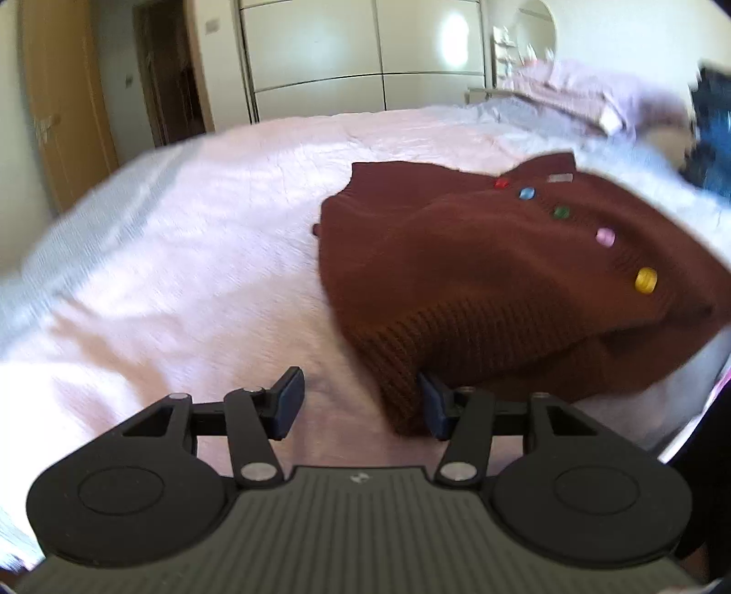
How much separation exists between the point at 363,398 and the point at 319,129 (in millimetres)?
1034

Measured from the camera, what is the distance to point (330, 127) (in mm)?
1034

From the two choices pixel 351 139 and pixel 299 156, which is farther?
pixel 351 139

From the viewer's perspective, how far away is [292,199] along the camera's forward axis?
50.1cm

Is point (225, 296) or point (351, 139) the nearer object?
point (225, 296)

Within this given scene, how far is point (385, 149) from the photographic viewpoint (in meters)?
0.744

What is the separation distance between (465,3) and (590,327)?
2.621 meters

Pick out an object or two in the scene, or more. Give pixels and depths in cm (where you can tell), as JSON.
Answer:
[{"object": "arched mirror", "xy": [532, 27]}, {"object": "bed", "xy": [192, 255], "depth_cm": 36.1}, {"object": "brown cardigan", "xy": [480, 283]}]

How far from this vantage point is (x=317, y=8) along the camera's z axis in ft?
5.398

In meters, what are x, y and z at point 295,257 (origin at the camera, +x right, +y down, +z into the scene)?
(-0.065, -0.030, 0.322)

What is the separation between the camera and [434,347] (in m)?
0.152

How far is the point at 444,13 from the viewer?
1.732m

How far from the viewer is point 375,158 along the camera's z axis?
2.223ft

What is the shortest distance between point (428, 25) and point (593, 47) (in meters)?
1.151

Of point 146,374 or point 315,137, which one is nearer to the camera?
point 146,374

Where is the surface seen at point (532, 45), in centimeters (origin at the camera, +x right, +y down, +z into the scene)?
(104.4, -150.2, 151.3)

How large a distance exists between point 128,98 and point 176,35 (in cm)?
79.6

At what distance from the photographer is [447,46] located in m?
1.875
